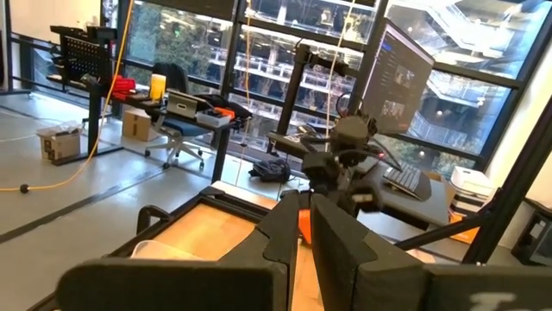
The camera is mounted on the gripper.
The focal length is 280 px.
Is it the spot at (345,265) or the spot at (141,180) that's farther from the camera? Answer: spot at (141,180)
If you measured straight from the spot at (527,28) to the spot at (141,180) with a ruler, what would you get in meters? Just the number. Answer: 4.08
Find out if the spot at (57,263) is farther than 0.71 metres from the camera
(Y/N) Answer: Y.
